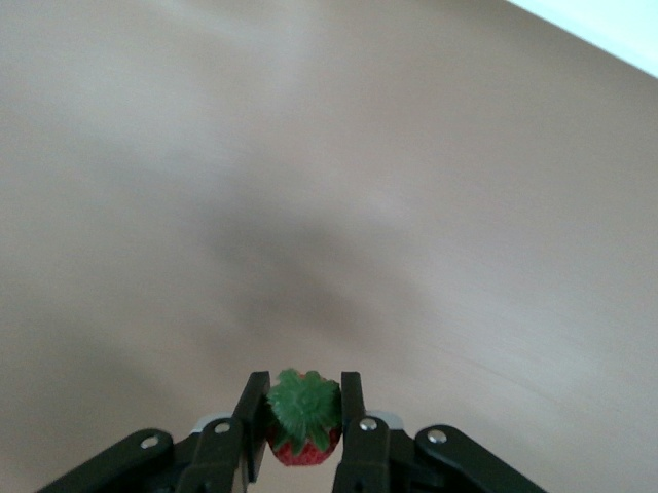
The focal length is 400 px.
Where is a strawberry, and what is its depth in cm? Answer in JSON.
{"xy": [304, 428], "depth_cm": 13.4}
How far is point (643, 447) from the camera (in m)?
0.244
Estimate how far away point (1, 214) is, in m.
0.315
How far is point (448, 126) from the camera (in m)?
0.268
